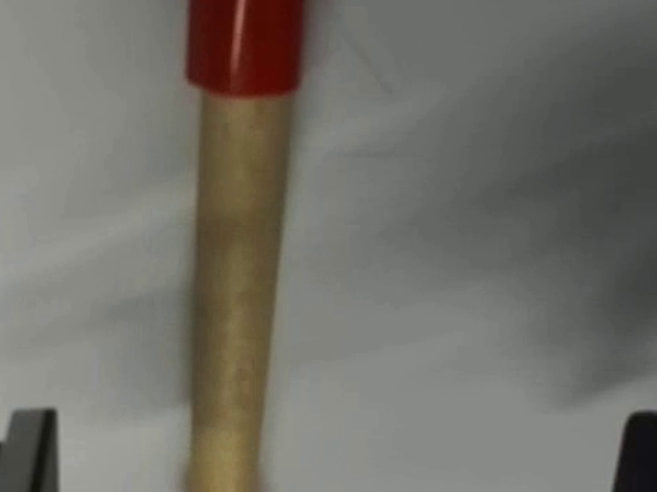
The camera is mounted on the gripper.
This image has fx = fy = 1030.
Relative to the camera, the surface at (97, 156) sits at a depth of 16.1 cm.
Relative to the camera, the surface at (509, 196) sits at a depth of 16.8 cm.
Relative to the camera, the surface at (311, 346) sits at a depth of 17.6 cm.
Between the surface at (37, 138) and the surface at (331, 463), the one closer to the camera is the surface at (37, 138).
